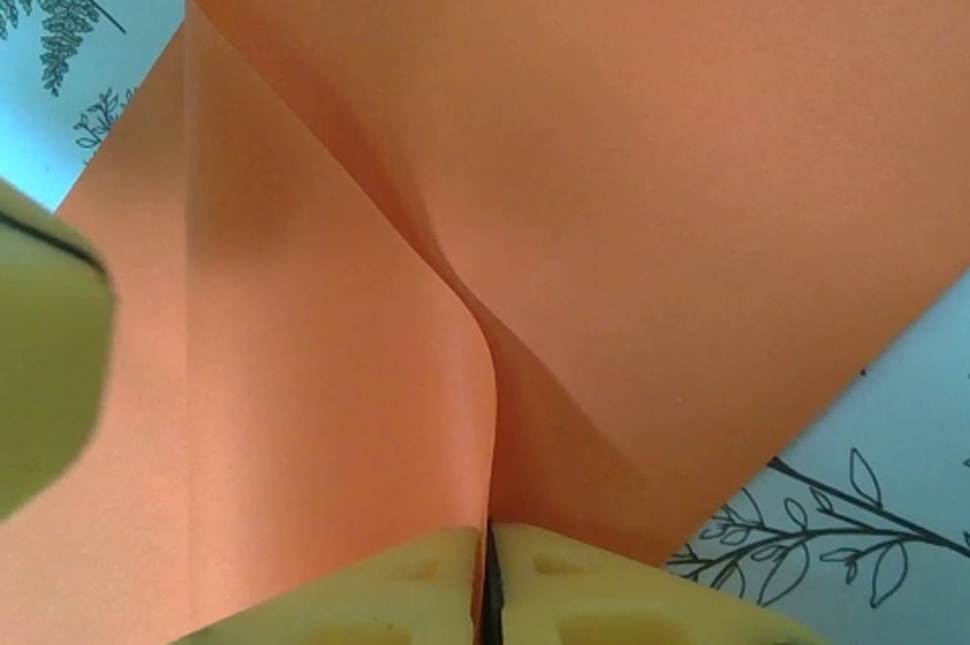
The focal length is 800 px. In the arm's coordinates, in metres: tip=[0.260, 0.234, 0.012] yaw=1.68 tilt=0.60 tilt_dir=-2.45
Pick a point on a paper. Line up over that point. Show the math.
Paper: at (674, 118)
Going straight down, the gripper lands at: (491, 556)
Gap right in the image ≈ 0.023 m
Gap up in the image ≈ 0.050 m
Image right, in the arm's axes = (cos(yaw), sin(yaw)) = (cos(1.68), sin(1.68)) = (-0.109, 0.994)
Image up, in the arm's axes = (-sin(yaw), cos(yaw)) = (-0.994, -0.109)
Move = gap right × image right + gap up × image up = 0.023 × (-0.109, 0.994) + 0.050 × (-0.994, -0.109) = (-0.052, 0.017) m
Goal = tip + move = (0.260, 0.234) + (-0.052, 0.017) = (0.208, 0.251) m
Distance to move = √((-0.052)² + 0.017²) = 0.055 m
Lined up before moving (within 0.02 m)? 0.055 ≥ 0.02, so no
